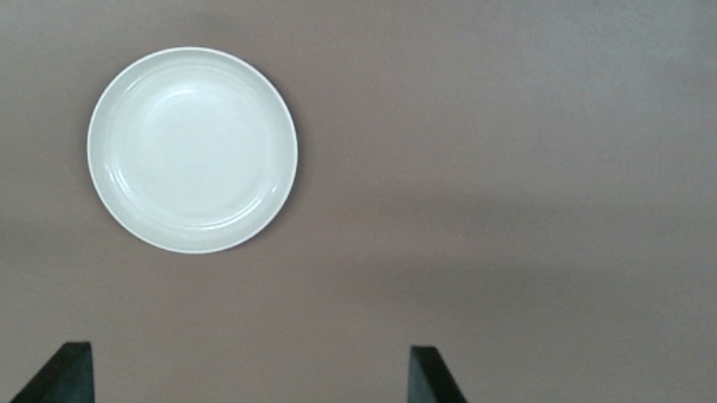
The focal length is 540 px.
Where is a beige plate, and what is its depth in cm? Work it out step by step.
Position in the image: (192, 150)
Edges: (86, 150), (298, 150)
Size in pixels = 298 - 86 = 212 px
Physical size ≈ 20.1 cm
Depth = focal length · physical size / size in pixels = 540 · 20.1 / 212 = 51.2 cm
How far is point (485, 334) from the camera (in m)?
0.572
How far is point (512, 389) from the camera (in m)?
0.583
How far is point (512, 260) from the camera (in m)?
0.559
